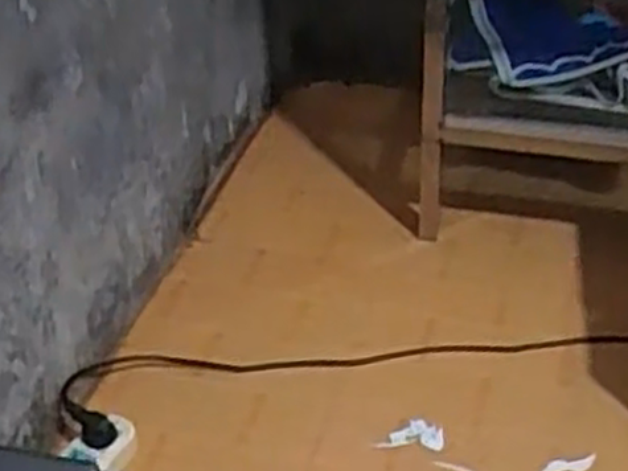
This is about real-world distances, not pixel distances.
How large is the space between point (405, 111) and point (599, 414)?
1.773 feet

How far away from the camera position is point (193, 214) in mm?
1377

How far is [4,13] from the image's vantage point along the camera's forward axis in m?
0.879

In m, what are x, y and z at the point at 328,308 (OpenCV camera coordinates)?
(0.018, 0.086, 1.189)

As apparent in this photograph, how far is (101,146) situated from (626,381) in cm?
62.1

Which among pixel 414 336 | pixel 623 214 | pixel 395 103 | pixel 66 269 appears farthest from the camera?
pixel 395 103

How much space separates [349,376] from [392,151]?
0.395 meters

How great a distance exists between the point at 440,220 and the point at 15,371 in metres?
0.571

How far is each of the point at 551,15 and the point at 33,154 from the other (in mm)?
625

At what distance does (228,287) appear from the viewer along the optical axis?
4.069 ft

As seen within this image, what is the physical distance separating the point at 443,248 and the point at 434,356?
7.41 inches

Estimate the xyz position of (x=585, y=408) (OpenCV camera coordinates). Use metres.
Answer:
(0.292, 0.186, 1.075)

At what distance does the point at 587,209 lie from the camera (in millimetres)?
1315

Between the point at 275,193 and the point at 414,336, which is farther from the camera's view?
the point at 275,193

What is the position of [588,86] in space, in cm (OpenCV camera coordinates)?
(33.0, -17.8, 119.2)

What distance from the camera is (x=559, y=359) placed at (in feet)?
3.702

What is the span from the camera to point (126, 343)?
3.838 ft

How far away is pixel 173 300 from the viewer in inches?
48.25

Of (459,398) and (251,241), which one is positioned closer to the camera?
(459,398)

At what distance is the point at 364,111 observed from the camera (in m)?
1.446

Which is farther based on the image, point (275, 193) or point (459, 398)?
point (275, 193)

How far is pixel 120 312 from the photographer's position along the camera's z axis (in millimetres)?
1160

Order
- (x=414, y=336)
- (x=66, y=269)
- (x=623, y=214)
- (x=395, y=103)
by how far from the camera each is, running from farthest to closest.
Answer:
(x=395, y=103)
(x=623, y=214)
(x=414, y=336)
(x=66, y=269)
